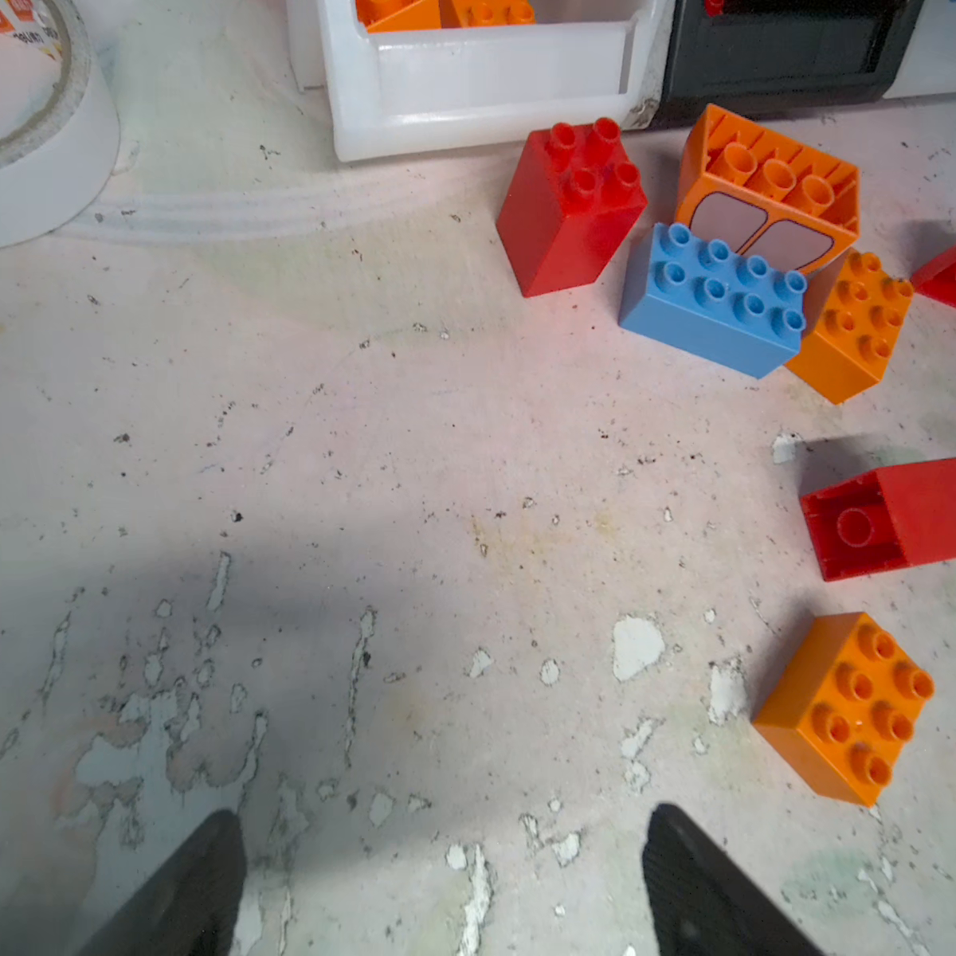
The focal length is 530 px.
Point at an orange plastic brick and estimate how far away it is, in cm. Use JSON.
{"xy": [851, 695], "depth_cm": 16.6}
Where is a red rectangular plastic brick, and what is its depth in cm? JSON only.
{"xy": [903, 515], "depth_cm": 17.6}
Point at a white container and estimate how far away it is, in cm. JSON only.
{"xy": [425, 88], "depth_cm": 17.1}
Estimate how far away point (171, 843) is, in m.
0.140
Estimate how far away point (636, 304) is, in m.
0.198
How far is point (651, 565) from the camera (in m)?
0.187
